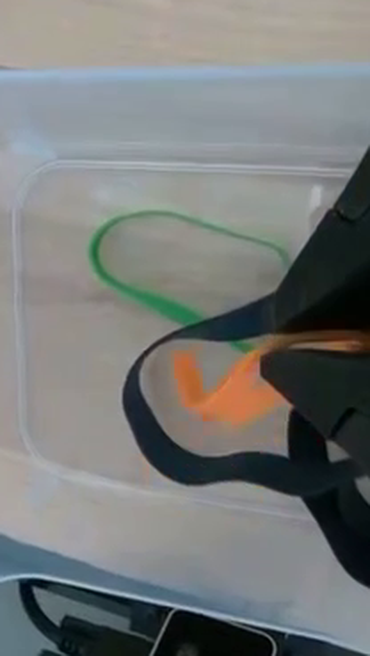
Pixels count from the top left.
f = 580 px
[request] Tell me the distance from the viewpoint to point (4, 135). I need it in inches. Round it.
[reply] about 8 inches
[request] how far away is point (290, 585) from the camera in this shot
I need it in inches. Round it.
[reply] about 8 inches
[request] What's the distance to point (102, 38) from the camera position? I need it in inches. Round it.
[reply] about 8 inches
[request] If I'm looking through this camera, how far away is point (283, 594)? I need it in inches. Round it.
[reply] about 8 inches
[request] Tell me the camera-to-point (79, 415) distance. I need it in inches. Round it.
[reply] about 9 inches
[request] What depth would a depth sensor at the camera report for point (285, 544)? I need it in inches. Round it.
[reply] about 8 inches
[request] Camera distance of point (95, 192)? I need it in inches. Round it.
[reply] about 8 inches
